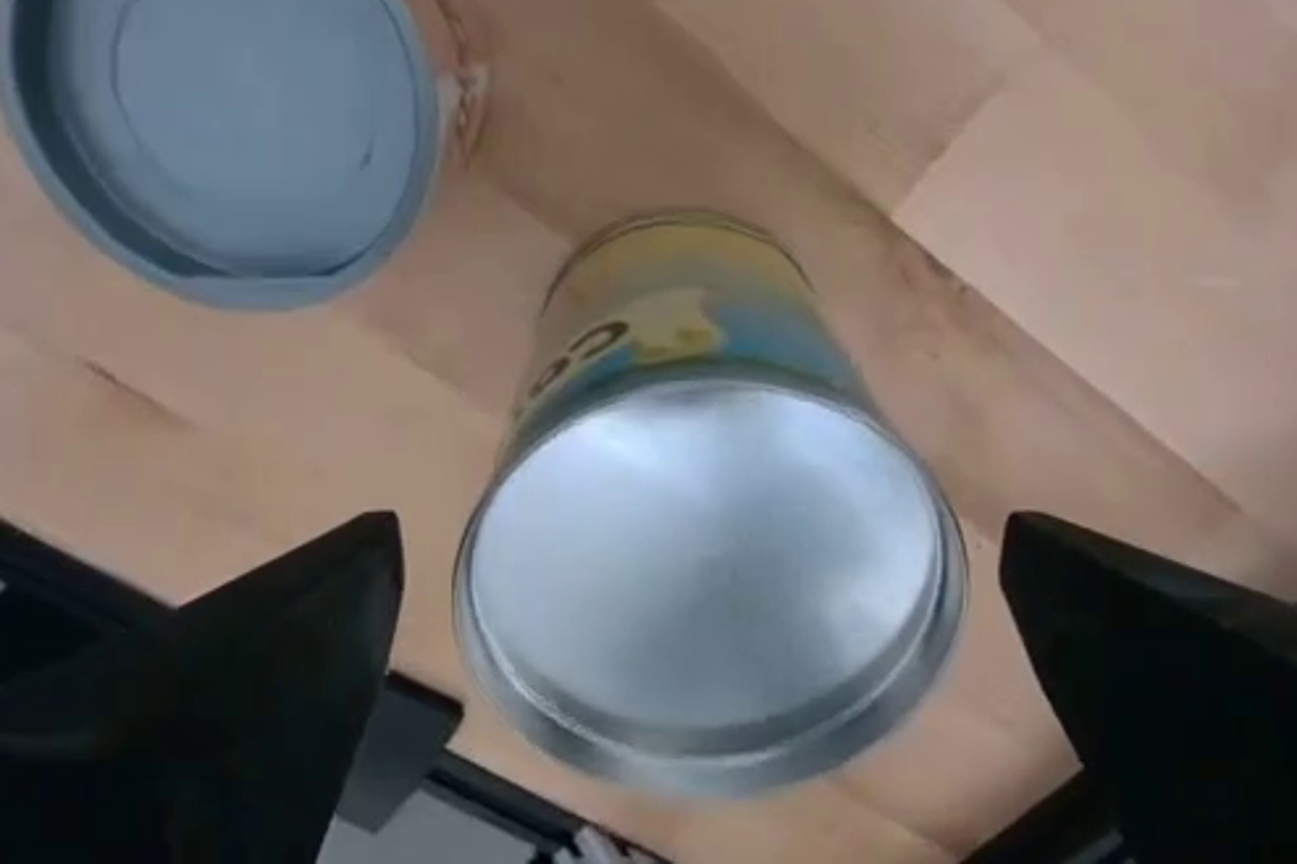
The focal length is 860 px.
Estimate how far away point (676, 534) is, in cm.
10.4
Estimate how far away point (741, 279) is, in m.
0.139
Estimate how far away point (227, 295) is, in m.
0.132
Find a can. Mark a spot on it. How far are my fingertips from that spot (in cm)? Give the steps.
Where the fingertips would meet: pixel (716, 541), depth: about 10.9 cm
Can: pixel (712, 565), depth: about 10.6 cm
Ahead = object depth - fingertip depth = 10.6 - 10.9 = -0.3 cm
Right of the fingertips: about -0.1 cm
Down from the fingertips: about 0.3 cm
Straight-line distance = sqrt(ahead^2 + right^2 + down^2) = sqrt((-0.3)^2 + (-0.1)^2 + 0.3^2) = 0.4 cm
